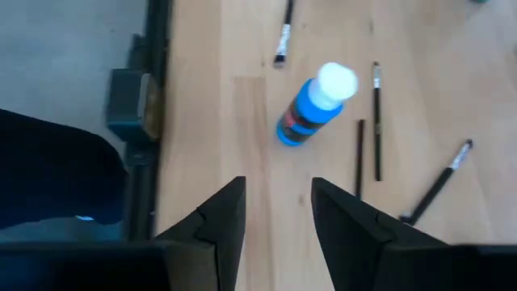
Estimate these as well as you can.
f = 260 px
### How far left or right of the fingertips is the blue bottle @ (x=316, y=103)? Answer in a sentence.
The sideways correction needed to align the end effector with the blue bottle @ (x=316, y=103) is 0.030 meters right.

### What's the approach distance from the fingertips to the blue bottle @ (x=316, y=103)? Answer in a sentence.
The gripper's remaining advance to be level with the blue bottle @ (x=316, y=103) is 0.086 meters.

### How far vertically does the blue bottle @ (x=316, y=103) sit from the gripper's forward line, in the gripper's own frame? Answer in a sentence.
In the wrist camera image, the vertical offset of the blue bottle @ (x=316, y=103) from the gripper's pointing line is 0.017 meters up.

